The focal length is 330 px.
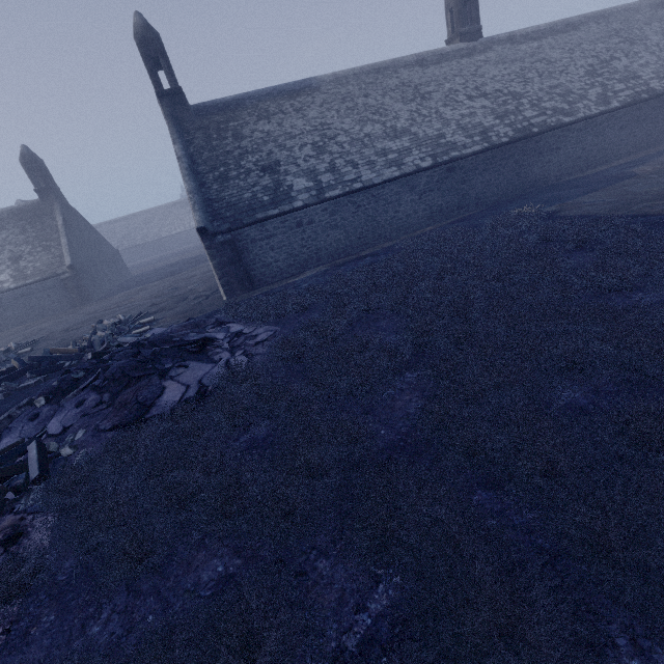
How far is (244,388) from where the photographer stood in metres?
6.41

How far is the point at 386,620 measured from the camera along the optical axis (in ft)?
8.89

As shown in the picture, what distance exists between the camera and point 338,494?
376 cm

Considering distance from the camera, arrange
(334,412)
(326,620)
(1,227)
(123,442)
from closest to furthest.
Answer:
(326,620) → (334,412) → (123,442) → (1,227)

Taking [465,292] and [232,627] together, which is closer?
[232,627]

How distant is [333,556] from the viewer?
11.3ft

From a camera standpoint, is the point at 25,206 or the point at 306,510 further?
the point at 25,206

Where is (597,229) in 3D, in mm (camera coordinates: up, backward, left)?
(2922, -9492, -7579)

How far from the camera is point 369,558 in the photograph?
306 centimetres

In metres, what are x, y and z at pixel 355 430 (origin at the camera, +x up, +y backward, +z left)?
(-1.38, -4.68, -0.33)

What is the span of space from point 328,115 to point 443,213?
8.10 meters

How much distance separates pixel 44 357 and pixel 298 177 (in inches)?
503

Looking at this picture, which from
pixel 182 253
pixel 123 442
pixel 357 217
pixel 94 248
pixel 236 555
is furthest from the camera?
pixel 182 253

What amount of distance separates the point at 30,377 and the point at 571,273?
655 inches

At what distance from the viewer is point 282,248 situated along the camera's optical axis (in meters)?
15.5

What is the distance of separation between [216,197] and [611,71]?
25.0 metres

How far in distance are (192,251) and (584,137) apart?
152 ft

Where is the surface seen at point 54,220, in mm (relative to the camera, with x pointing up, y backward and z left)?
(9600, -28578, 23890)

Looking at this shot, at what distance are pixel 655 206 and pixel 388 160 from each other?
1054 centimetres

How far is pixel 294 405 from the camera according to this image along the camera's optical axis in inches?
213

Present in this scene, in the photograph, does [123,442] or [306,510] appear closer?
[306,510]

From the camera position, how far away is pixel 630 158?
1956 cm

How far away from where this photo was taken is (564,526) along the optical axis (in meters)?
2.82
